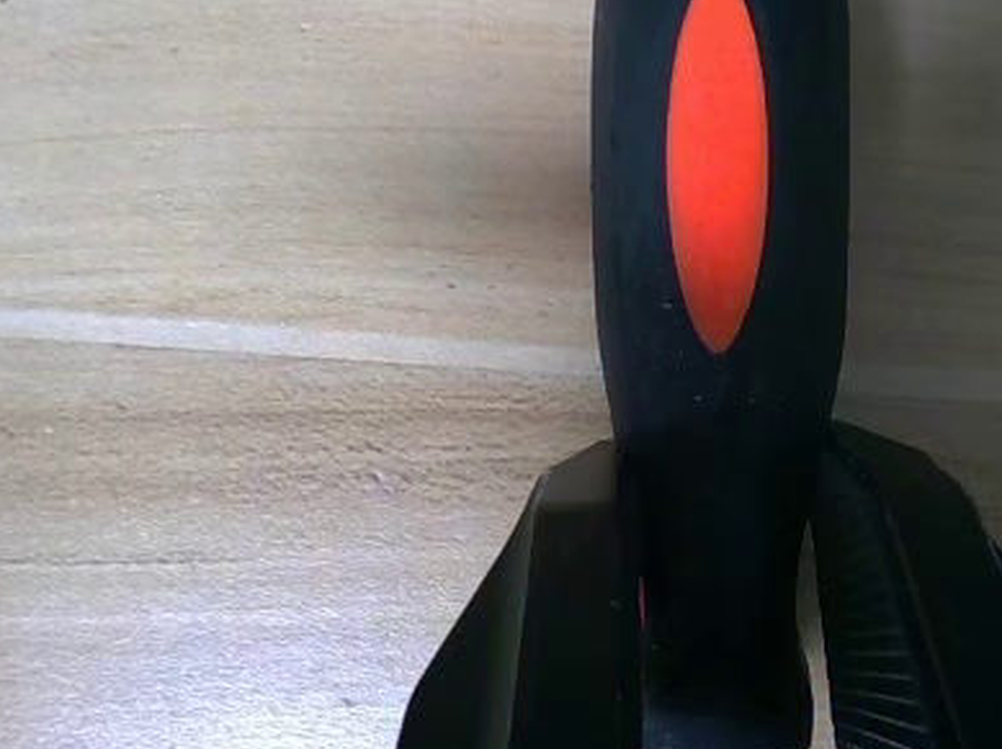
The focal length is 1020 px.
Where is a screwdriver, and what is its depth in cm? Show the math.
Position in the image: (722, 268)
Opposite edges: (611, 406), (830, 406)
Apparent size = 830 − 611 = 219 px
Actual size ≈ 2.0 cm
Distance = focal length × actual size ÷ apparent size = 1020 × 2.0 ÷ 219 = 9.3 cm
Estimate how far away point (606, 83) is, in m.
0.093
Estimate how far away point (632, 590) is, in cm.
7.5
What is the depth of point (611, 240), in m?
0.093
